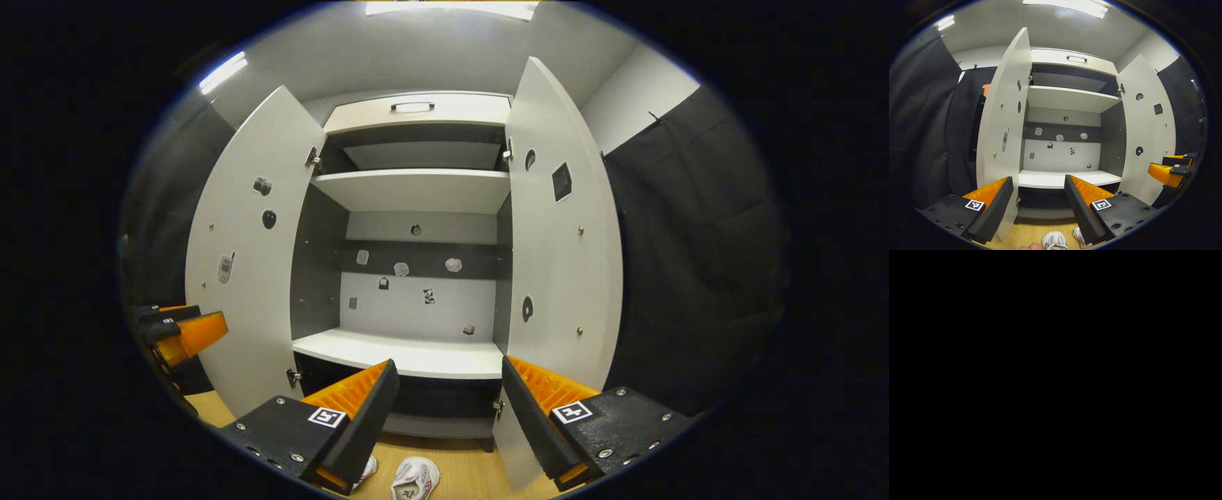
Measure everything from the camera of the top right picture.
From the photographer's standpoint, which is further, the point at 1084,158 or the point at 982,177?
the point at 1084,158

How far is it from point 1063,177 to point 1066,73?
630 millimetres

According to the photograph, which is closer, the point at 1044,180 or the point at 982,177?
the point at 982,177

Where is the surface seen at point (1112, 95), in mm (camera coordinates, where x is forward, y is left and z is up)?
(567, -339, 192)

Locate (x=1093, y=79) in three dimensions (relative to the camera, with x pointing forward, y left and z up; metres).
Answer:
(0.600, -0.241, 0.309)

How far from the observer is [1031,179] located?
0.421m

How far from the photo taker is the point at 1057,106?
26.13 inches

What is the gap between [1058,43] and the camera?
5.536 ft

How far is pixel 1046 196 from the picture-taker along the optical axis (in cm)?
52.7

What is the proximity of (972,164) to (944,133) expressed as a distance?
364mm

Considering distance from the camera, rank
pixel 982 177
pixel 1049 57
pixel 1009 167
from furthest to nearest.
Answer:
pixel 1049 57, pixel 1009 167, pixel 982 177

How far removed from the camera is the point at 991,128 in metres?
0.142

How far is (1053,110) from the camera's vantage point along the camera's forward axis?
0.703 metres

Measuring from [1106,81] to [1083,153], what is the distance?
537 mm

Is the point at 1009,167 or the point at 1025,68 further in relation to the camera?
the point at 1025,68

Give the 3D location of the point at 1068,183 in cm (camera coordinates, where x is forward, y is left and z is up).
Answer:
(12.5, -2.0, -8.6)

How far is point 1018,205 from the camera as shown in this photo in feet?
1.240

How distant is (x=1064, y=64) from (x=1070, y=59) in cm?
6.1

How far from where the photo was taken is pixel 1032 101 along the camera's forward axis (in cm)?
60.9

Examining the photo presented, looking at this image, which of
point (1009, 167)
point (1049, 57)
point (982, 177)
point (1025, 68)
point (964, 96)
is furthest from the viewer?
point (964, 96)

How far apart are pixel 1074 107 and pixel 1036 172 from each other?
487 mm

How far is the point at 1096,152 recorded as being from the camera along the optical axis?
2.304 ft

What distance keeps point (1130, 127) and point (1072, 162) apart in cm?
43.4
